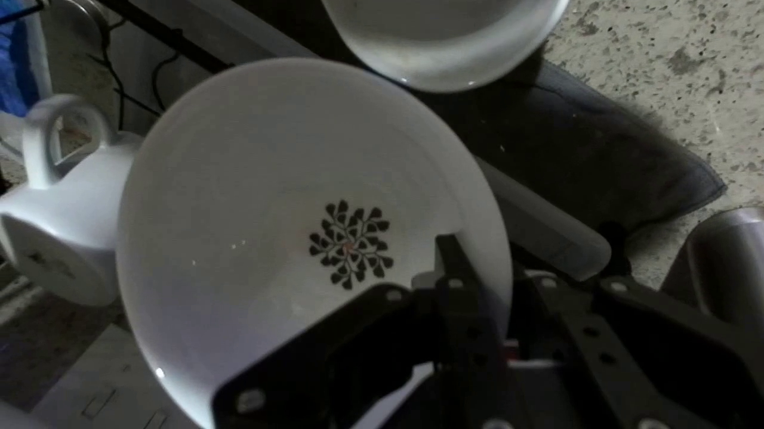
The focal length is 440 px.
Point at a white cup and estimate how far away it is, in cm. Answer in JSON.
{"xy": [71, 220], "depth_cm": 27.8}
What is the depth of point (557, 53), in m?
0.270
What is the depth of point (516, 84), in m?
0.285
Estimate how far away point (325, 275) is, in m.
0.203
